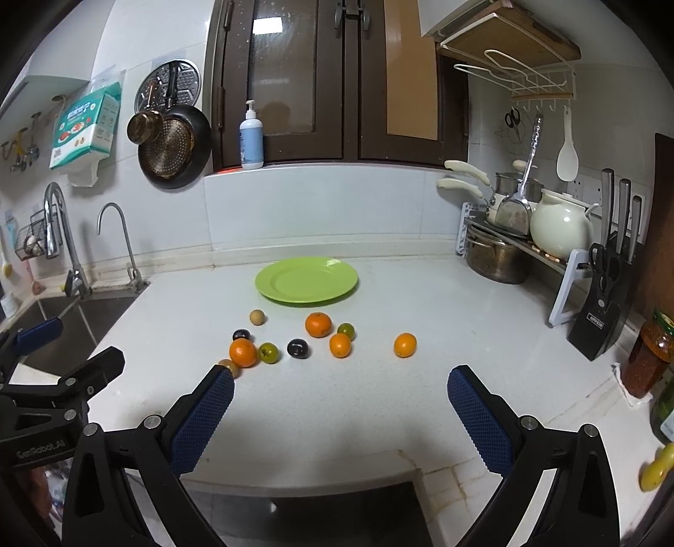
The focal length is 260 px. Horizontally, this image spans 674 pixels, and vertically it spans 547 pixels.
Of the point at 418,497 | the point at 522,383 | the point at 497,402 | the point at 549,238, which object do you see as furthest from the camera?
the point at 549,238

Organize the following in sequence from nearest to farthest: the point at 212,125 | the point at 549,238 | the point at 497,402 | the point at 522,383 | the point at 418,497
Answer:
the point at 497,402, the point at 418,497, the point at 522,383, the point at 549,238, the point at 212,125

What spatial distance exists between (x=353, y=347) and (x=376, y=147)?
1.791 ft

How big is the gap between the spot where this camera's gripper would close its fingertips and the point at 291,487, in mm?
167

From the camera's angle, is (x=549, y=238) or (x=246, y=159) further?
(x=246, y=159)

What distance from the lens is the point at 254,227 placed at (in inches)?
24.80

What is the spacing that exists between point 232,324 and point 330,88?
62.6 centimetres

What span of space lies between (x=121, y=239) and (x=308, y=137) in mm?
631

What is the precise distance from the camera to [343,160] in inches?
25.32

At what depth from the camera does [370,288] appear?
0.538 meters

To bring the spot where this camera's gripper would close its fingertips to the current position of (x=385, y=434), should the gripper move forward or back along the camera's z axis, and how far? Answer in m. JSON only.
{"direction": "forward", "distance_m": 0.115}

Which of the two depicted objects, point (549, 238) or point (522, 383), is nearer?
point (522, 383)

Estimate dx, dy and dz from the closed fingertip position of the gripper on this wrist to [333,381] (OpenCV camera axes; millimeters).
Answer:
(-10, 81, 186)

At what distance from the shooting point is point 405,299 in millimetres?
500

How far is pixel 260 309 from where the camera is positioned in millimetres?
462

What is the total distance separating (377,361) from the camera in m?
0.349

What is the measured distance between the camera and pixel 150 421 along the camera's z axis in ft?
0.200

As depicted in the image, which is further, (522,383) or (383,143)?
(383,143)

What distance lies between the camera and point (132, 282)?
0.515 meters

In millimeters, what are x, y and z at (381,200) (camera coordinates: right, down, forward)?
(105, -230, 645)

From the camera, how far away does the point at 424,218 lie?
0.682 m

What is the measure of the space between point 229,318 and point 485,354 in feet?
1.429

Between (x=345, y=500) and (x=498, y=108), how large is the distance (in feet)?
3.010

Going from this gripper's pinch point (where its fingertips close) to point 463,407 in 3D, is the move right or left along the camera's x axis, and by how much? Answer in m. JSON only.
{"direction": "right", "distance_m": 0.049}

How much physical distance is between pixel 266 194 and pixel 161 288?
355 millimetres

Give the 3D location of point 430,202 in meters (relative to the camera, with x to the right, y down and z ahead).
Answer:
(0.249, -0.240, 0.663)

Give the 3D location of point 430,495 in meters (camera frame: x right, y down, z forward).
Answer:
(0.083, 0.192, 0.174)
